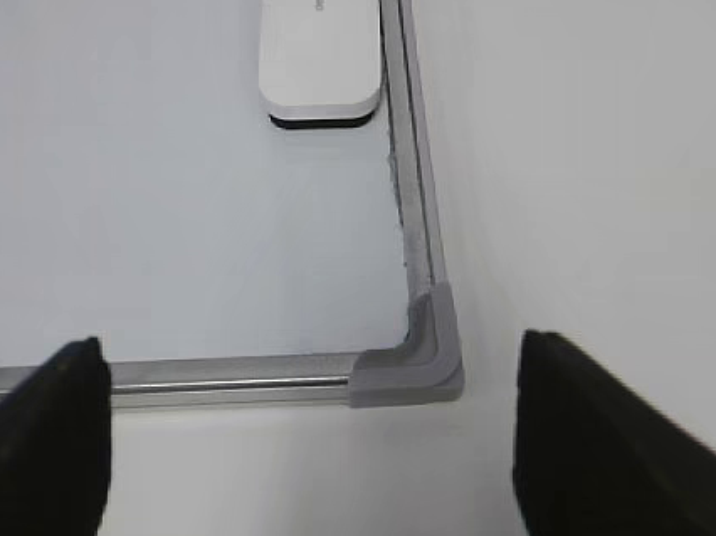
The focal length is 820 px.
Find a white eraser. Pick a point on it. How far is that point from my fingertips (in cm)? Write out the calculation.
Where the fingertips would meet: at (308, 391), depth ≈ 12.1 cm
White eraser: at (321, 63), depth ≈ 42.5 cm
Forward = object depth - fingertip depth = 42.5 - 12.1 = 30.4 cm
Right of the fingertips ≈ 0.4 cm
Down from the fingertips ≈ -10.6 cm
Total distance = √(forward² + right² + down²) = √(30.4² + 0.4² + (-10.6)²) = 32.2 cm
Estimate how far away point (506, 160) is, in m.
0.41
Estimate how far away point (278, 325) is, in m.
0.36
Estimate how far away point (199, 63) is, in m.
0.46
